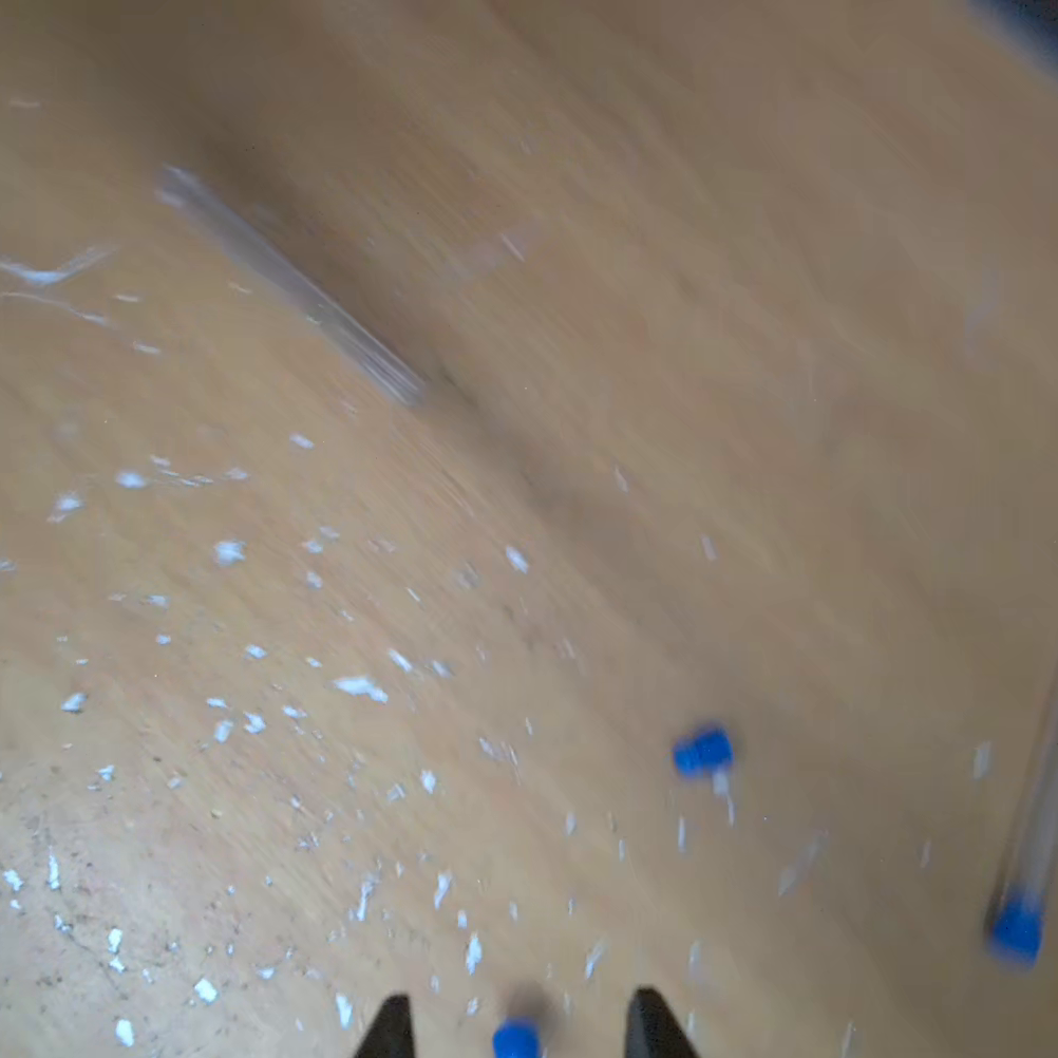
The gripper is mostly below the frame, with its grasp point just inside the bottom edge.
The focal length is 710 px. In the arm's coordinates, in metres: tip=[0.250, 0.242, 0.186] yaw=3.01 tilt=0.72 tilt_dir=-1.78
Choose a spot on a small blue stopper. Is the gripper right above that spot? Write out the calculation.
Small blue stopper: at (706, 750)
Where the gripper would land: (475, 897)
Offset right in the image ≈ 0.089 m
Offset up in the image ≈ 0.051 m
Image right, in the arm's axes = (cos(yaw), sin(yaw)) = (cos(3.01), sin(3.01)) = (-0.991, 0.131)
Image up, in the arm's axes = (-sin(yaw), cos(yaw)) = (-0.131, -0.991)
Move = offset right × image right + offset up × image up = 0.089 × (-0.991, 0.131) + 0.051 × (-0.131, -0.991) = (-0.095, -0.039) m
Target = tip + move = (0.250, 0.242) + (-0.095, -0.039) = (0.155, 0.203) m
Length of the move = √((-0.095)² + (-0.039)²) = 0.103 m
Lined up (within 0.02 m)? 0.103 ≥ 0.02, so no
